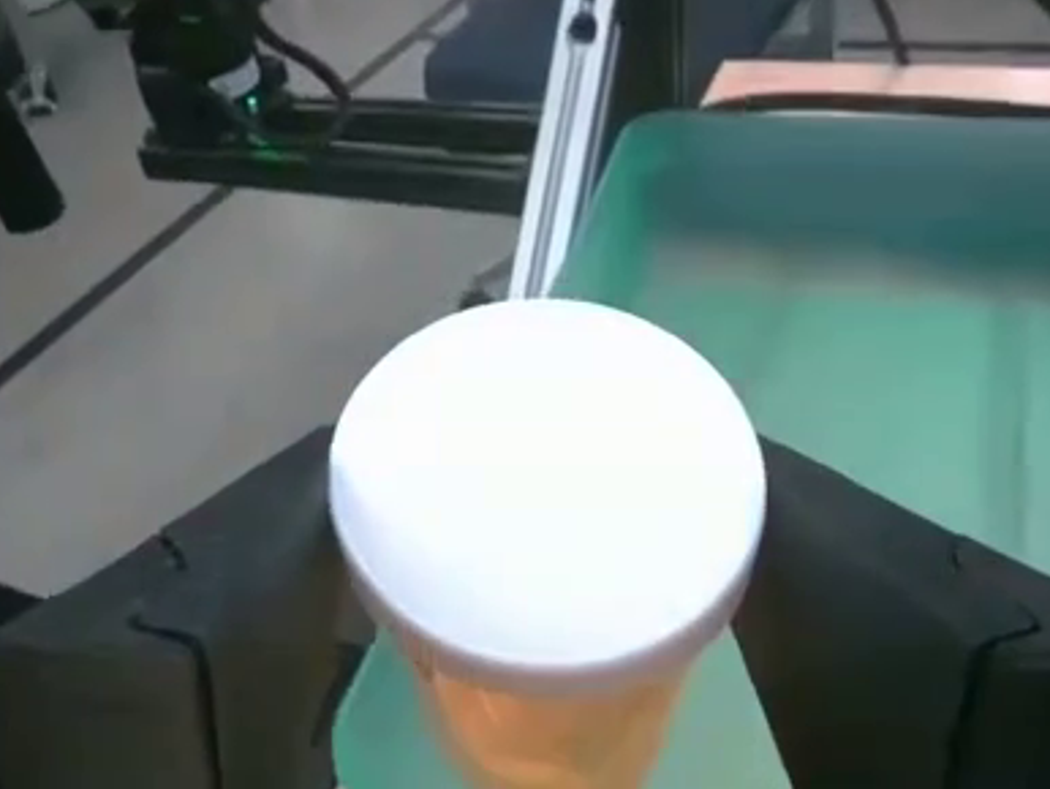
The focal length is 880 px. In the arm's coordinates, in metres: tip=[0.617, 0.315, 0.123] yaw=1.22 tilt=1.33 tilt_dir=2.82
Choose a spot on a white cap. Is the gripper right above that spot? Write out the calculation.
White cap: at (548, 480)
Spot straight below the gripper: (528, 455)
Offset right in the image: about 0.001 m
Offset up in the image: about -0.019 m
Image right, in the arm's axes = (cos(yaw), sin(yaw)) = (cos(1.22), sin(1.22)) = (0.344, 0.939)
Image up, in the arm's axes = (-sin(yaw), cos(yaw)) = (-0.939, 0.344)
Move = offset right * image right + offset up * image up = 0.001 * (0.344, 0.939) + (-0.019) * (-0.939, 0.344) = (0.018, -0.006) m
Goal = tip + move = (0.617, 0.315) + (0.018, -0.006) = (0.635, 0.309) m
Distance to move = sqrt(0.018^2 + (-0.006)^2) = 0.019 m
Lined up (within 0.02 m)? 0.019 < 0.02, so yes
